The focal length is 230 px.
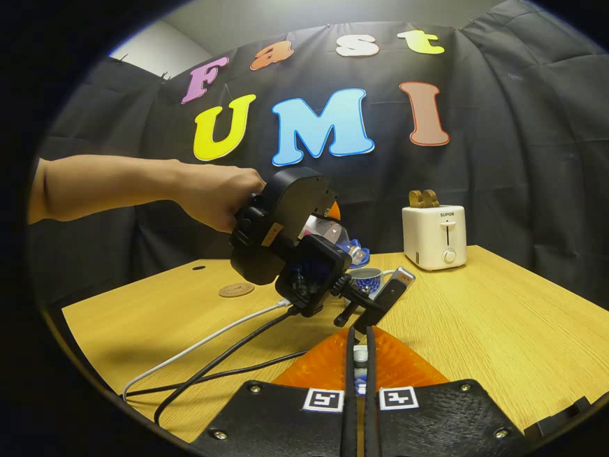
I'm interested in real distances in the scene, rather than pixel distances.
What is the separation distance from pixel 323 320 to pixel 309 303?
0.545 ft

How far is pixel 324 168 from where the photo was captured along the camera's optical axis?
2.329 ft

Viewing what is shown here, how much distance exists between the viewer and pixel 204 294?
0.508 meters

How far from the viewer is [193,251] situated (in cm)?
94.3

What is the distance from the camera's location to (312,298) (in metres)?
0.190

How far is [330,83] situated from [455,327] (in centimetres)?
92.5

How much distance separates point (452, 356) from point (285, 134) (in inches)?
32.16

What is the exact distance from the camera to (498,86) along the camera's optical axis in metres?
0.425

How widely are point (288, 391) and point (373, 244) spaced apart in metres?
0.680

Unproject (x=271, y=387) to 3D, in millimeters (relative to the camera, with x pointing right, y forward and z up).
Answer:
(-19, 68, -72)

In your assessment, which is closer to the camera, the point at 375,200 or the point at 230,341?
the point at 230,341

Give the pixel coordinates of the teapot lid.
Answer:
[361,356]

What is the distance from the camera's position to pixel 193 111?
85.4 cm

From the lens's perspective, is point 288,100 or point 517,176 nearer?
point 517,176

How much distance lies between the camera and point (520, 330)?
14.6 cm

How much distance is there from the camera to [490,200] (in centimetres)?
54.3

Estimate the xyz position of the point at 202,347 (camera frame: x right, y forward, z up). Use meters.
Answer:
(-0.167, 0.265, -0.195)

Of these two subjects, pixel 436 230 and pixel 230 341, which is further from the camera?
pixel 436 230
